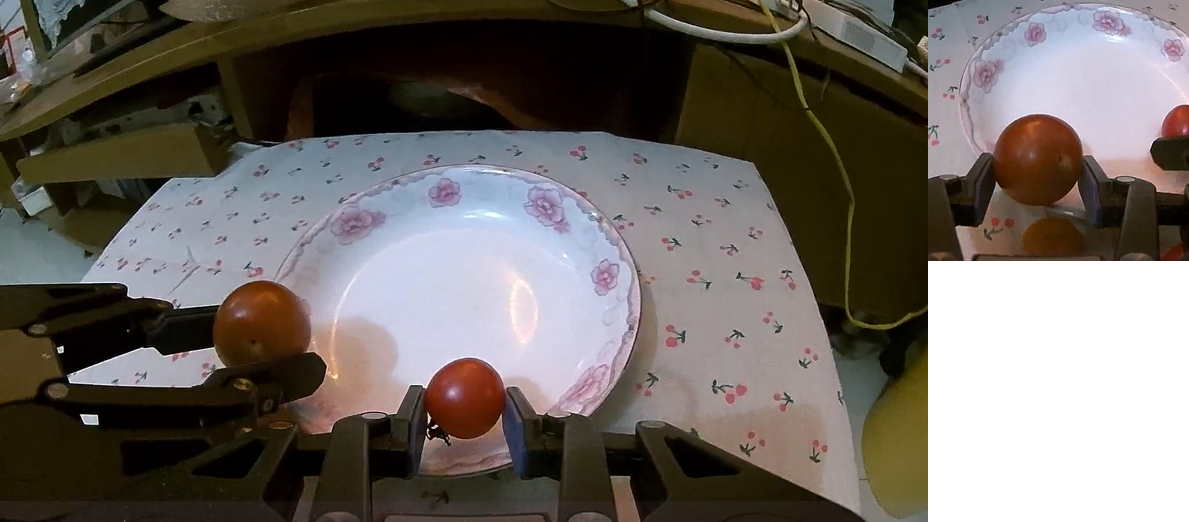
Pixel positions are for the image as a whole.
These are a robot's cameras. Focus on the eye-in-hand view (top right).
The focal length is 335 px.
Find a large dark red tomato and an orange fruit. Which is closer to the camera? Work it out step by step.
Large dark red tomato: pixel (1037, 158), depth: about 12.6 cm
Orange fruit: pixel (1052, 236), depth: about 15.5 cm
Comparison: 12.6 < 15.5
Closer to the camera: large dark red tomato
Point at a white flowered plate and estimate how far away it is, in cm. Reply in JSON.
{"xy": [1079, 24], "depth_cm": 27.4}
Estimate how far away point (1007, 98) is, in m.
0.234
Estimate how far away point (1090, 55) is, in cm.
26.6
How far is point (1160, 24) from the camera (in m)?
0.255
